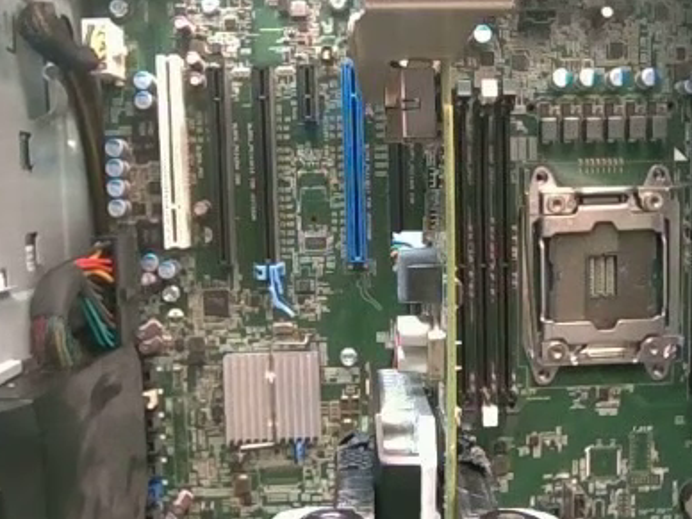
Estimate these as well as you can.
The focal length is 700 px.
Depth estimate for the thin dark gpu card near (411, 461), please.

0.123 m.

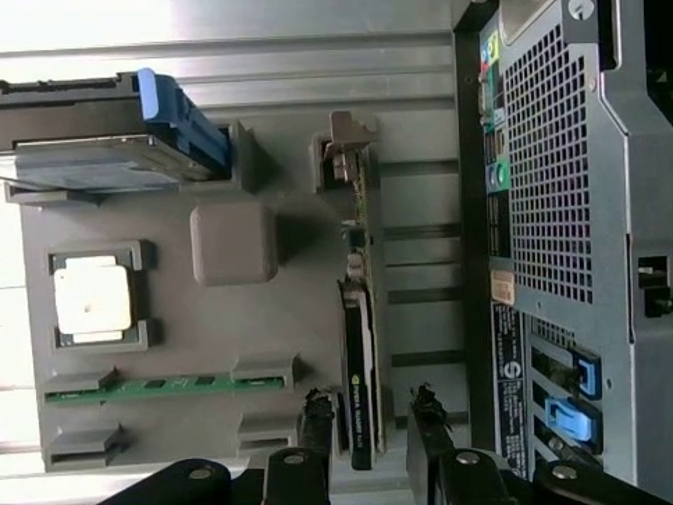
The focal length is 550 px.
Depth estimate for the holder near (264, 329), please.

0.338 m.

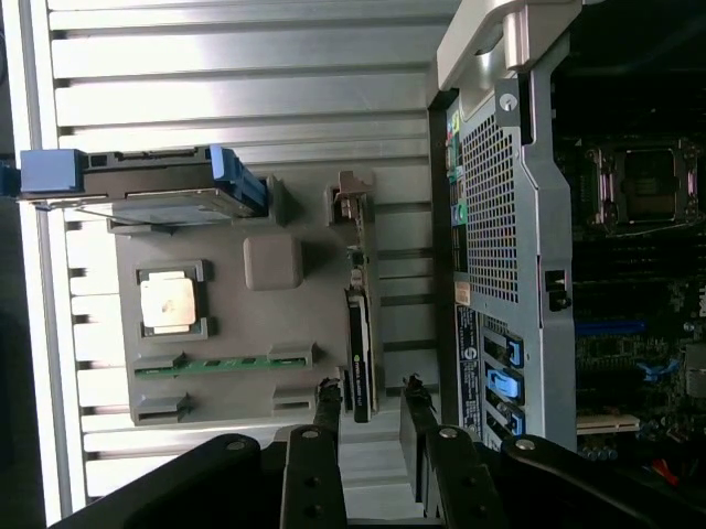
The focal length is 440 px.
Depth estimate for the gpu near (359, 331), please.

0.294 m.

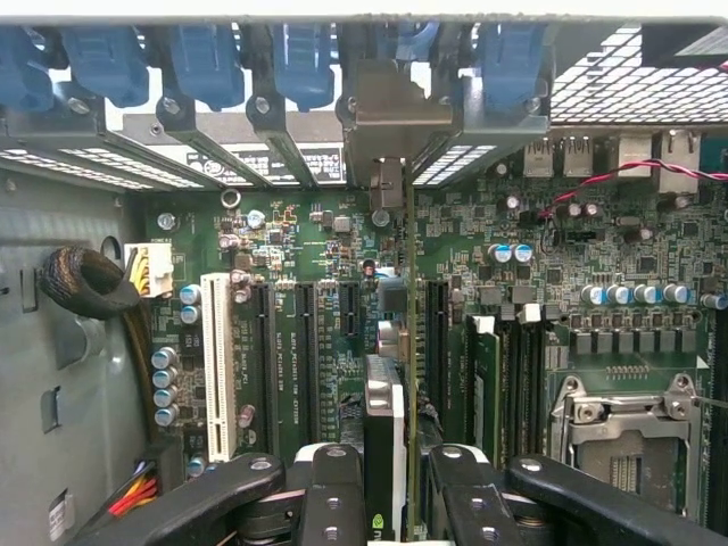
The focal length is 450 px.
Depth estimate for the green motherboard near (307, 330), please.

0.211 m.

